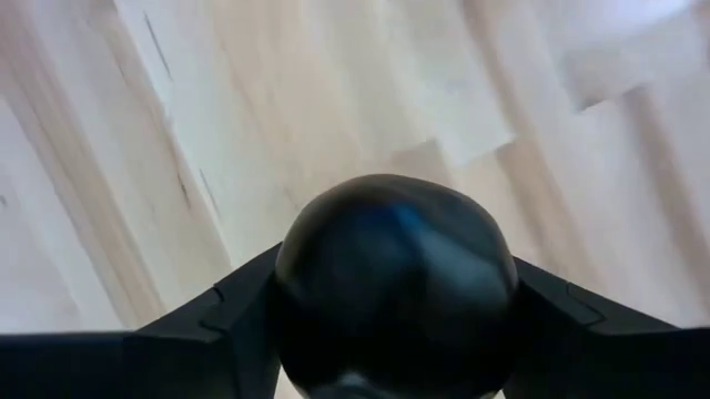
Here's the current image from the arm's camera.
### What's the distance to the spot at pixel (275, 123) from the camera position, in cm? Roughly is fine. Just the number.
20

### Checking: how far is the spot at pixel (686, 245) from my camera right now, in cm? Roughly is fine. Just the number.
22

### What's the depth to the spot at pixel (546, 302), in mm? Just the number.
67

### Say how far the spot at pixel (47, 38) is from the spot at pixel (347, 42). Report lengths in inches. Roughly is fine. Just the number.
6

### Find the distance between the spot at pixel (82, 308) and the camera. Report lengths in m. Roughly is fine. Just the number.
0.20

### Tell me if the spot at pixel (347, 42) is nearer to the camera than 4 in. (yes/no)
No

